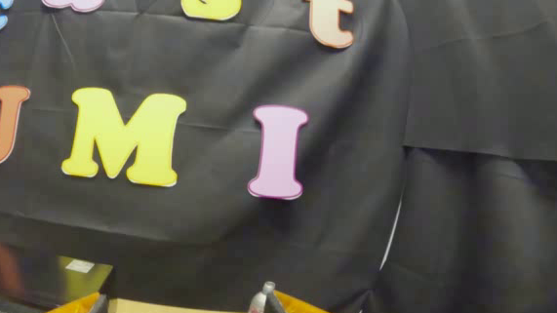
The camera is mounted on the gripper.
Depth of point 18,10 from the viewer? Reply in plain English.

Depth: 26.2 inches.

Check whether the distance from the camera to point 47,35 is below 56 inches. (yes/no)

yes

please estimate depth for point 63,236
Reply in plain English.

The depth is 28.3 inches.

